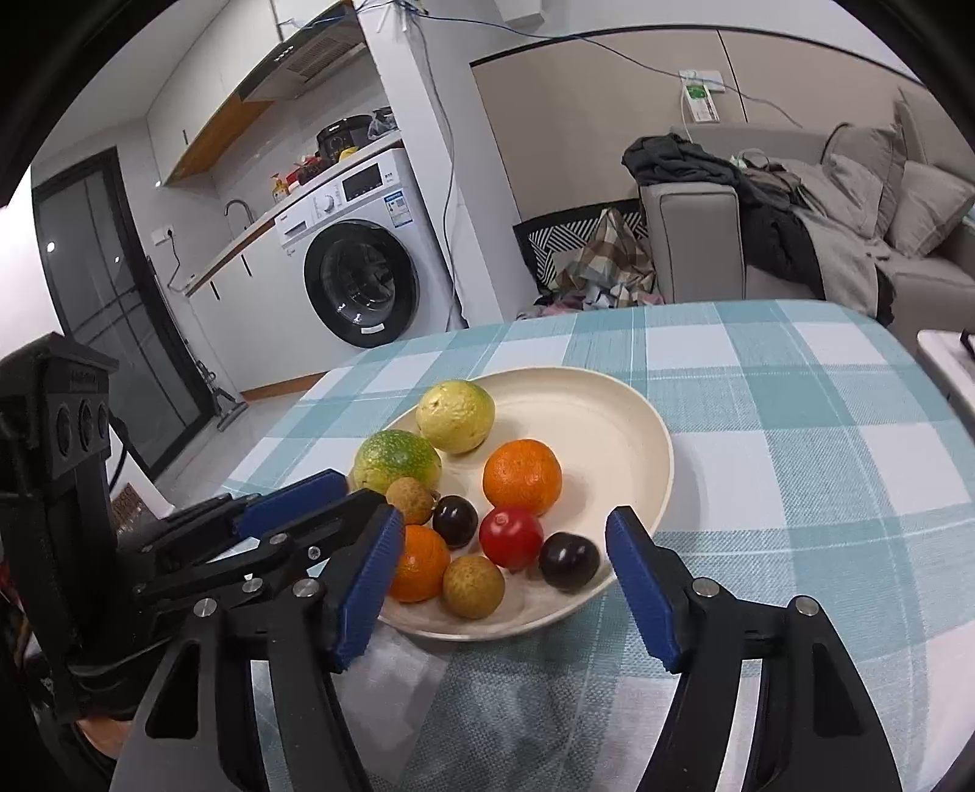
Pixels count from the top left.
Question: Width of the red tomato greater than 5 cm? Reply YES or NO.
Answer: NO

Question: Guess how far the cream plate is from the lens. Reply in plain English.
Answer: About 22.6 cm from the camera.

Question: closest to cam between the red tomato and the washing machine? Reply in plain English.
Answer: It's the red tomato.

